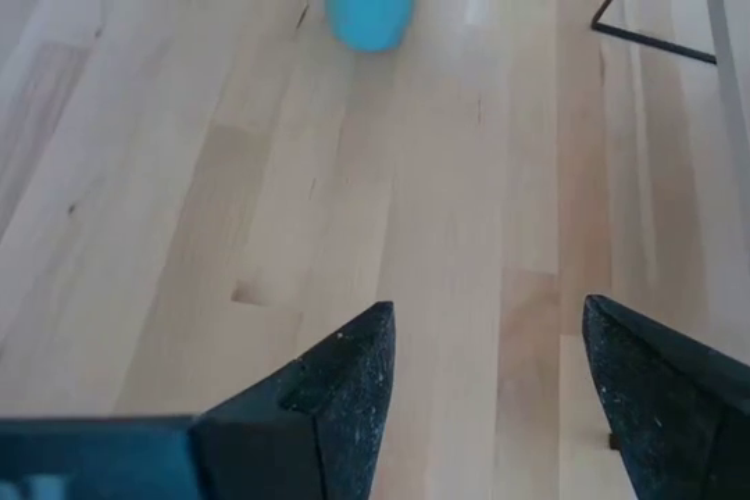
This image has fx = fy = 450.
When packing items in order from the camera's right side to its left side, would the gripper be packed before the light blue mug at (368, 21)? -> yes
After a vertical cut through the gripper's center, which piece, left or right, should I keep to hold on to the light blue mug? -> left
